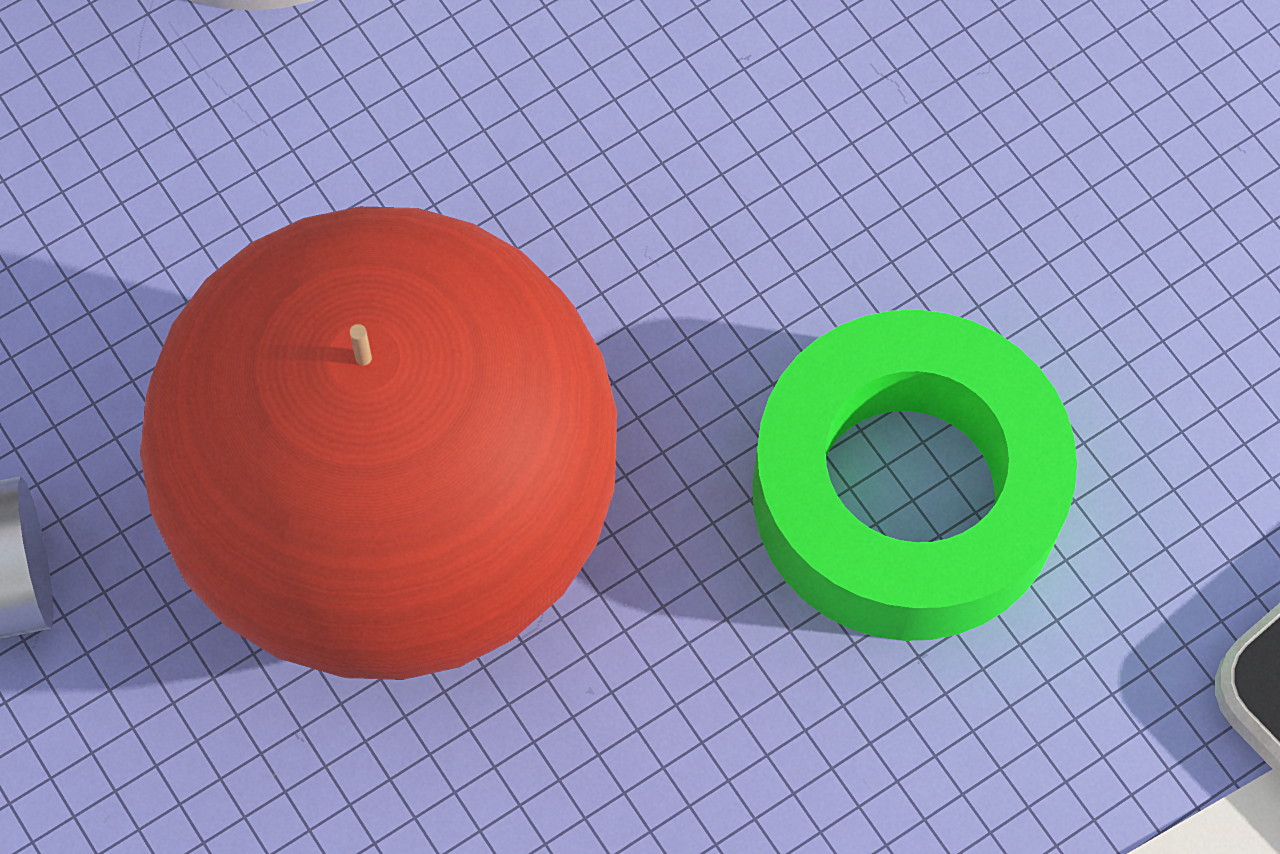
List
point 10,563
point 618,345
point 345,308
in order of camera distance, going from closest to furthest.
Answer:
point 345,308, point 10,563, point 618,345

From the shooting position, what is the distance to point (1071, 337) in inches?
20.15

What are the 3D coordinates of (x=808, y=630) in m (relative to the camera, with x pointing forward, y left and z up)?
(0.491, -0.030, -0.036)

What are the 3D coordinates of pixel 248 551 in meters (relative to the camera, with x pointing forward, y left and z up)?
(0.433, 0.061, -0.019)

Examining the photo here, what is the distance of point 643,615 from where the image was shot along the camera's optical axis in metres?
0.491

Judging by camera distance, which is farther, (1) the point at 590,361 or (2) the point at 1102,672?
(2) the point at 1102,672

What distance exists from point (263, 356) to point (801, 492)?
102 millimetres

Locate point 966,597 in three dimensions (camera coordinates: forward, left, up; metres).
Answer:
(0.473, -0.056, -0.029)

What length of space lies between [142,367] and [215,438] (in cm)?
8.1

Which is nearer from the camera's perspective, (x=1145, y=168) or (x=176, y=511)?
(x=176, y=511)

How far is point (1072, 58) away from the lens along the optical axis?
533 mm

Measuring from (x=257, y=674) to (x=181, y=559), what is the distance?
1.79 inches

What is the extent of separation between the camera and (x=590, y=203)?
0.521 meters

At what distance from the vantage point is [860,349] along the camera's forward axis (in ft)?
1.607

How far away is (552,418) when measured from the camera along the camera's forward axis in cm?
43.8

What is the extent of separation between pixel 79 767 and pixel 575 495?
10.6 centimetres

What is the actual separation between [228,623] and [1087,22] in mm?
207

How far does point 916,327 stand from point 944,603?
5.1 cm

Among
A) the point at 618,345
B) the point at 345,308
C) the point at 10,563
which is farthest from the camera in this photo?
the point at 618,345

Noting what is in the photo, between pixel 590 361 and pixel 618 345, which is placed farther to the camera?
pixel 618 345

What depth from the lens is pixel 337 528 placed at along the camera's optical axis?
0.427m

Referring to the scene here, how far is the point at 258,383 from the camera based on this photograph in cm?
43.0

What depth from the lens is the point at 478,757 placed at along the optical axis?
481 millimetres
